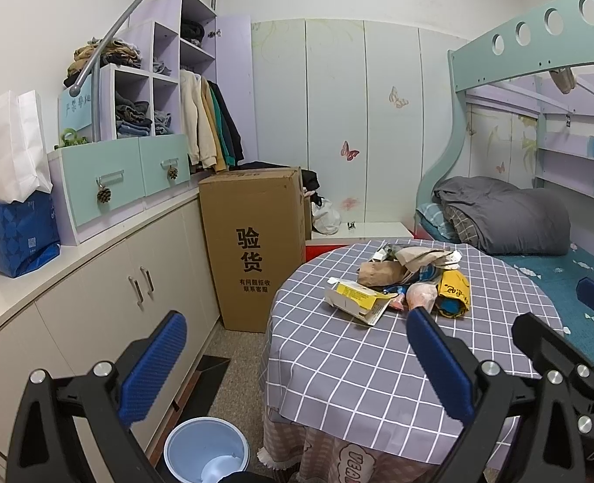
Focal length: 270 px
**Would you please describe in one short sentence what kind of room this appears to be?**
It appears to be a bedroom with a bunk-style bed, storage cabinets and hanging clothes.

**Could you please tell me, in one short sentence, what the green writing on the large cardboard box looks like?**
The writing on the large cardboard box is actually black, not green, and it is in Chinese characters.

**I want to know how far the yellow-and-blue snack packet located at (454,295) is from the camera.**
36.6 cm

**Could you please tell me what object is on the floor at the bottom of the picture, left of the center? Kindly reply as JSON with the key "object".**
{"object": "light blue plastic bucket"}

